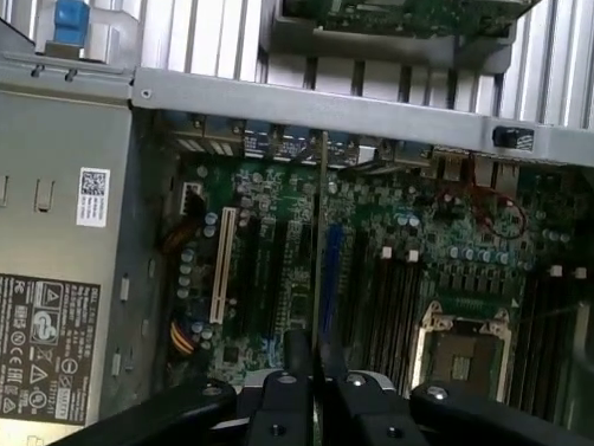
the depth at pixel (33, 441)? Measure in cm. Round it. Don't use digits.
=> Twenty centimetres.
What is the direct line distance between pixel (33, 441) and pixel (76, 23)? Measure in cm. Round it. Don't use digits.
=> Nineteen centimetres.
Pixel (183, 394) from pixel (566, 380), distance? Measure in cm. Round it. Don't use digits.
=> Thirty-nine centimetres.
If you measured from the camera, would pixel (167, 170) or pixel (183, 394) be closer?
=> Pixel (183, 394).
